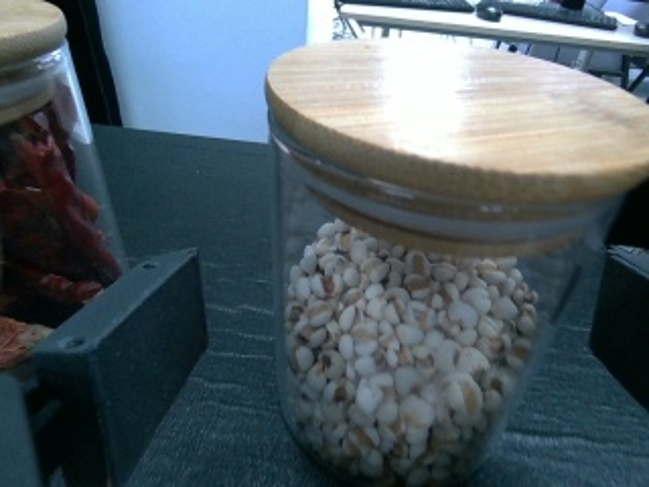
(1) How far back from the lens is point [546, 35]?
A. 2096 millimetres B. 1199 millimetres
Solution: B
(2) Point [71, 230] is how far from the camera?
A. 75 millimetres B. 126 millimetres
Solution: B
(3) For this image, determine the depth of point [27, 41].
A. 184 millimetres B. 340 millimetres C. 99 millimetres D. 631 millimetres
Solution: C
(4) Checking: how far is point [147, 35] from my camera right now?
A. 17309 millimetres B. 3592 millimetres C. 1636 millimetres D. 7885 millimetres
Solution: C
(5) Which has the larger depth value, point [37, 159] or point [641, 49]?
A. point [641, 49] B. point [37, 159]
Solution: A
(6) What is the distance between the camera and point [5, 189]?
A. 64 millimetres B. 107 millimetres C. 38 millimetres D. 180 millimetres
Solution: B
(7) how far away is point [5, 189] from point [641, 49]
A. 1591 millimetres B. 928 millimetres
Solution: A
